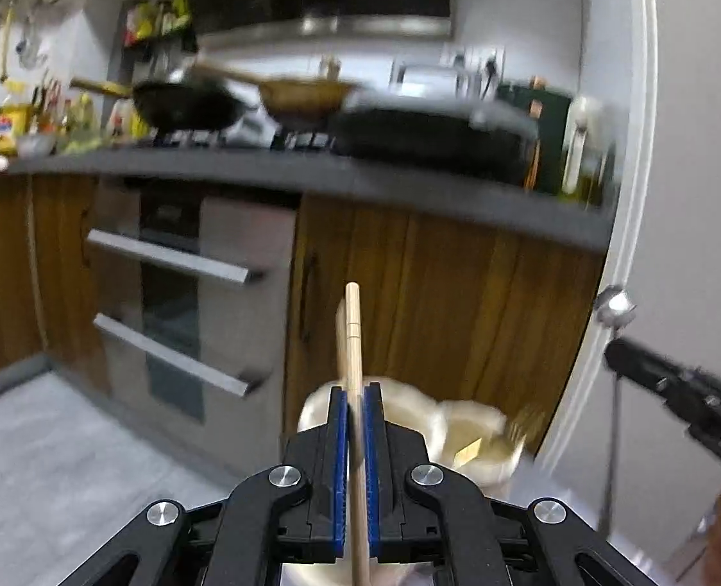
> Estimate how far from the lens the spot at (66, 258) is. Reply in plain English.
The distance from the camera to the spot at (66, 258) is 89.6 centimeters.
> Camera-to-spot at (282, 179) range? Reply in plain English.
The estimated depth of the spot at (282, 179) from the camera is 55.2 centimeters.
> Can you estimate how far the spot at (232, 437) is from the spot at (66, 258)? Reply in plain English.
Taking depth into account, the spot at (66, 258) and the spot at (232, 437) are 70.5 centimeters apart.
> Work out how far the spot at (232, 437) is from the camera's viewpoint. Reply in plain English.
The camera is separated from the spot at (232, 437) by 78.3 centimeters.
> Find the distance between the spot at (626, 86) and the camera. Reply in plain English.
The estimated depth of the spot at (626, 86) from the camera is 39.1 centimeters.
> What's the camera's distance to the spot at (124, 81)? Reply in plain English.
From where the picture was taken, the spot at (124, 81) is about 129.0 centimeters away.
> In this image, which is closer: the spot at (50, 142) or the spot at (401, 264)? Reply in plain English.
Looking at the spot at (50, 142) and the spot at (401, 264), what sits nearer the lens is the spot at (401, 264).
